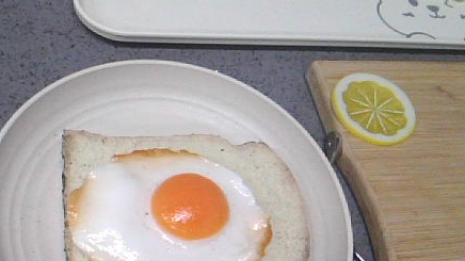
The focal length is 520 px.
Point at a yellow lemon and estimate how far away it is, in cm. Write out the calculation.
Pixel: (372, 107)
Opposite edges: (334, 88), (413, 128)
Size in the image = √((413 − 334)² + (128 − 88)²) = 89 px
Real size ≈ 5.9 cm
Depth = focal length × real size ÷ size in the image = 520 × 5.9 ÷ 89 = 34.5 cm
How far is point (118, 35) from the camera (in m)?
0.355
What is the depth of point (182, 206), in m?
0.276
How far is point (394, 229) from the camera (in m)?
0.311
